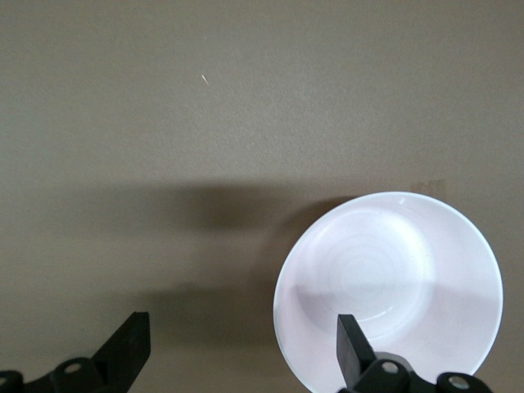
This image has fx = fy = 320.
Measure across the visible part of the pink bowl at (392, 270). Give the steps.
Physical size ≈ 11.9 cm
Edge pixels: (274, 301), (501, 277)
Size in pixels = √((501 - 274)² + (301 - 277)²) = 228 px
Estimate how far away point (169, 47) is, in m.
0.187
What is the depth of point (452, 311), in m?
0.189
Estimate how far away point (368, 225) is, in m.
0.200
